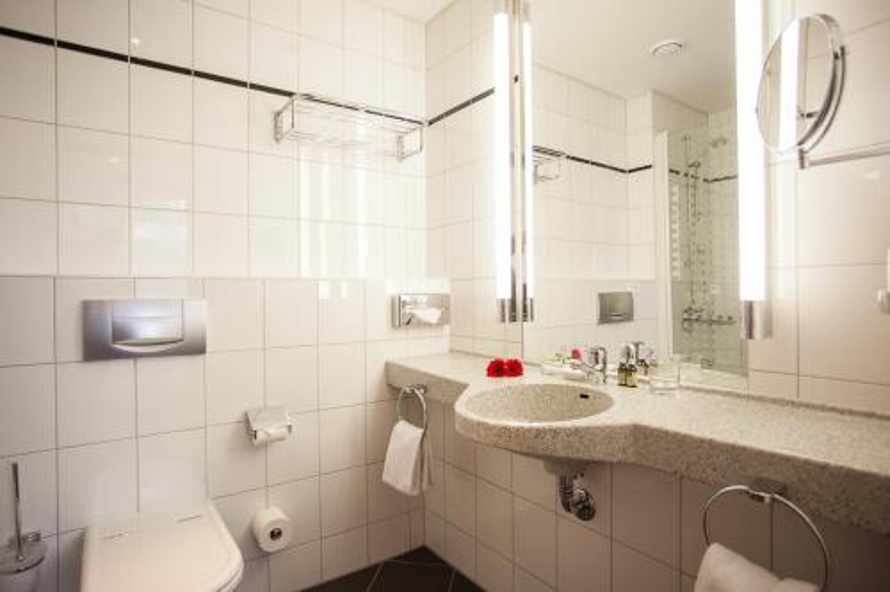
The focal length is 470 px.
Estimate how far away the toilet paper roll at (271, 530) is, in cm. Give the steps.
Opposite edges: (271, 506), (271, 553)
Physical size: about 16.6 cm
Size in pixels = 553 - 506 = 47 px
Depth = focal length * physical size / size in pixels = 470 * 16.6 / 47 = 166.0 cm
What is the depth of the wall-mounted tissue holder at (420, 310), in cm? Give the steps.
Opposite edges: (391, 310), (450, 310)
Physical size: about 25.8 cm
Size in pixels = 450 - 391 = 59 px
Depth = focal length * physical size / size in pixels = 470 * 25.8 / 59 = 205.5 cm
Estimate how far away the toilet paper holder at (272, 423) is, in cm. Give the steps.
Opposite edges: (247, 425), (293, 425)
Physical size: about 16.5 cm
Size in pixels = 293 - 247 = 46 px
Depth = focal length * physical size / size in pixels = 470 * 16.5 / 46 = 168.6 cm
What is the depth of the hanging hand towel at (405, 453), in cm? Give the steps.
Opposite edges: (412, 423), (402, 493)
Physical size: about 25.9 cm
Size in pixels = sqrt((412 - 402)^2 + (493 - 423)^2) = 71 px
Depth = focal length * physical size / size in pixels = 470 * 25.9 / 71 = 171.5 cm
